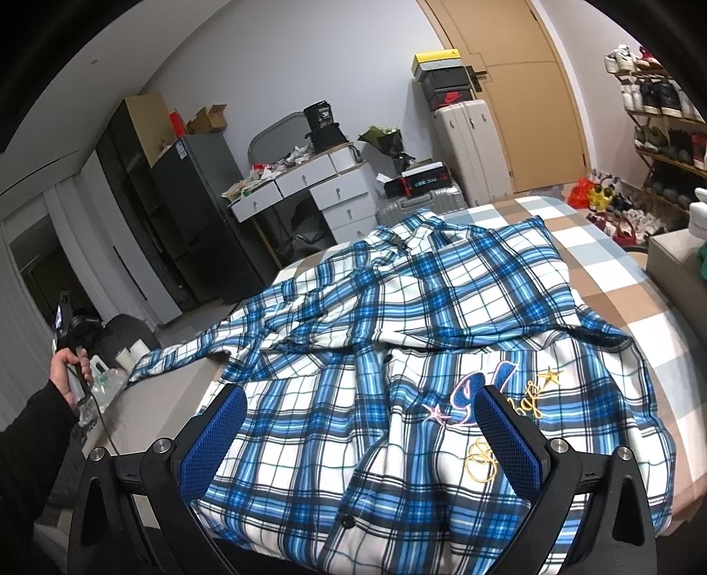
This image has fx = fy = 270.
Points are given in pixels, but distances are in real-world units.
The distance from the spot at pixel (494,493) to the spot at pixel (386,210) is 1.26 m.
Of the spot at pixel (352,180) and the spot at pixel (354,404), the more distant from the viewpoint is the spot at pixel (352,180).
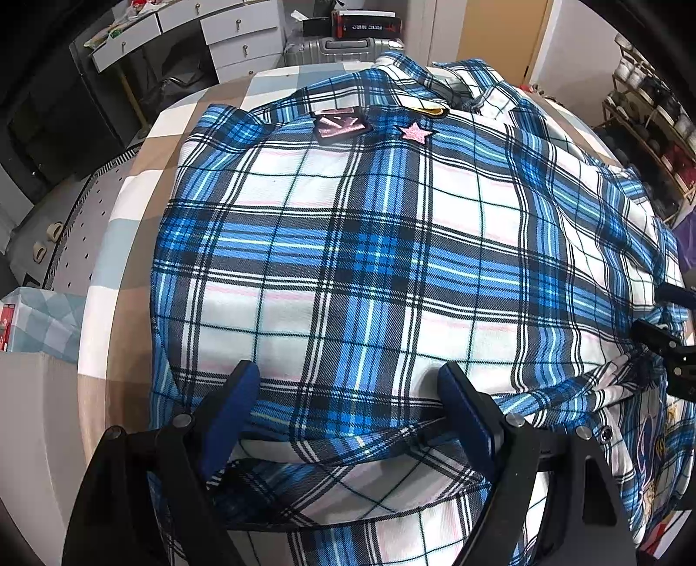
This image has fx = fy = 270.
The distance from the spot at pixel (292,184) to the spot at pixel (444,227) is 0.08 m.
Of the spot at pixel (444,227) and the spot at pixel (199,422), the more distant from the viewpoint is the spot at pixel (444,227).
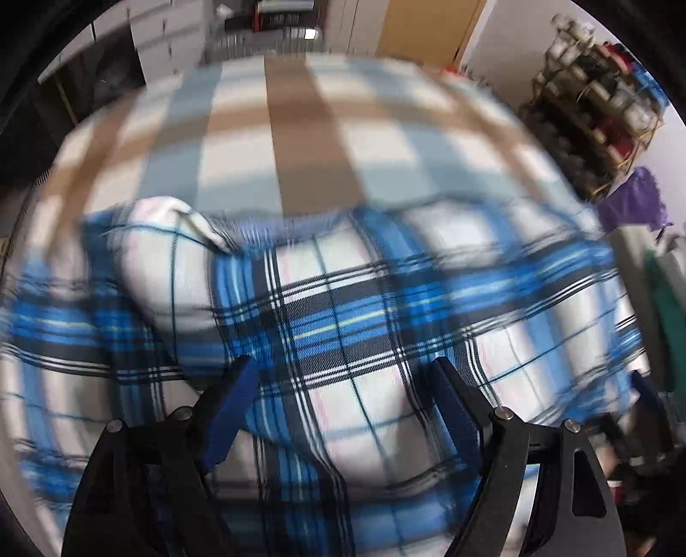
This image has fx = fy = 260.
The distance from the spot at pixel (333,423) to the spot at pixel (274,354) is 0.04 m.
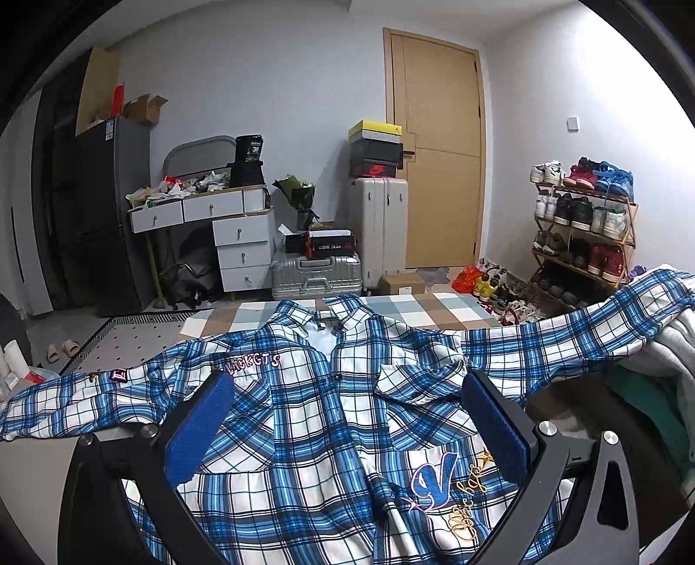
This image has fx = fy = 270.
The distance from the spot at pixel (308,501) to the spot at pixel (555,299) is 1.42 m.
